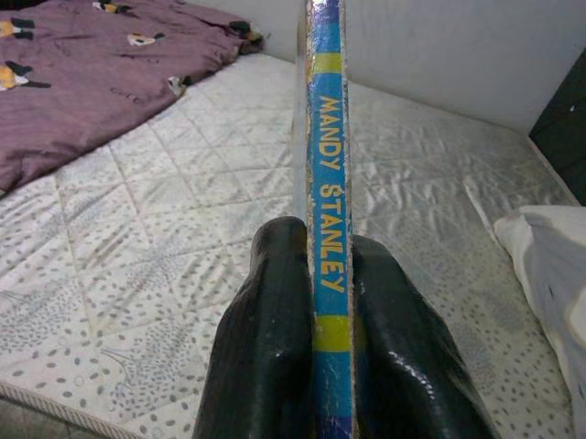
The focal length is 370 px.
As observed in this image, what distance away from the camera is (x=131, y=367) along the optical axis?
39.5 centimetres

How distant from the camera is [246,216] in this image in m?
0.638

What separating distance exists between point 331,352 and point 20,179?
0.674 meters

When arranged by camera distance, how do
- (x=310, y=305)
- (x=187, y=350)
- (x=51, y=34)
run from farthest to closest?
(x=51, y=34) > (x=187, y=350) > (x=310, y=305)

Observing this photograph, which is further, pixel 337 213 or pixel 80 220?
pixel 80 220

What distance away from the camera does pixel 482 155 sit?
1118 millimetres

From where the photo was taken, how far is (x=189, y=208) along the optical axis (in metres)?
0.619

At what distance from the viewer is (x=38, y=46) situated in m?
0.948

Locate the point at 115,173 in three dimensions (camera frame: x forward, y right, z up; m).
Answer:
(0.649, -0.319, 0.081)

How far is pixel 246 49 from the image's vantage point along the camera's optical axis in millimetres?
1344

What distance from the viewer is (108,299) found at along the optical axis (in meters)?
0.451

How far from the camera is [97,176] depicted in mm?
631

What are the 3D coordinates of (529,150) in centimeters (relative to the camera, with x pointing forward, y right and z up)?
(124.4, 77.6, 23.2)

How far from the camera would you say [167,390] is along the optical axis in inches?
15.19

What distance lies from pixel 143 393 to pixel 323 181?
0.393 metres

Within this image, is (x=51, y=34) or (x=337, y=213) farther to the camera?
(x=51, y=34)

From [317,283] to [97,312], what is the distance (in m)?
0.449

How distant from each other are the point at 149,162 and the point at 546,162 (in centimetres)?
118.1

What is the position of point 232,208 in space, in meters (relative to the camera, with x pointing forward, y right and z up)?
(0.643, -0.113, 0.018)

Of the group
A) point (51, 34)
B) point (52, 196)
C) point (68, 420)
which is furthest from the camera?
point (51, 34)

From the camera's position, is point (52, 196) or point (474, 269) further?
point (474, 269)

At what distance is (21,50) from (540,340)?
1257mm

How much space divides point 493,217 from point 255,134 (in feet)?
1.910
